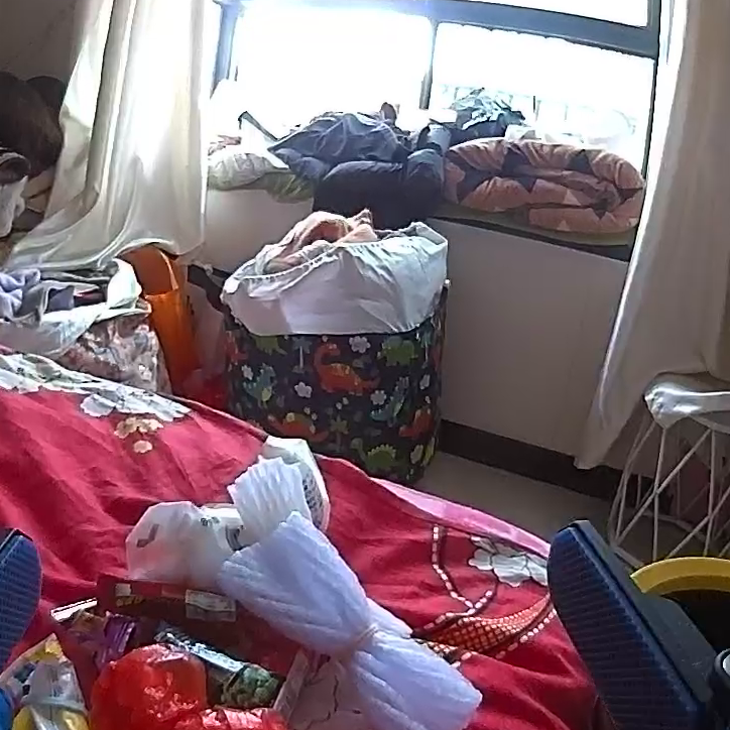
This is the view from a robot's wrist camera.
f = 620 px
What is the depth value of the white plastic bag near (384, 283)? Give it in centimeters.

It's roughly 127.9 centimeters from the lens.

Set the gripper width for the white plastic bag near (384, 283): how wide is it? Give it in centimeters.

Somewhere near 19.5 centimeters.

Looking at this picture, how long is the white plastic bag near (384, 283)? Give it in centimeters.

50.2 centimeters, roughly.

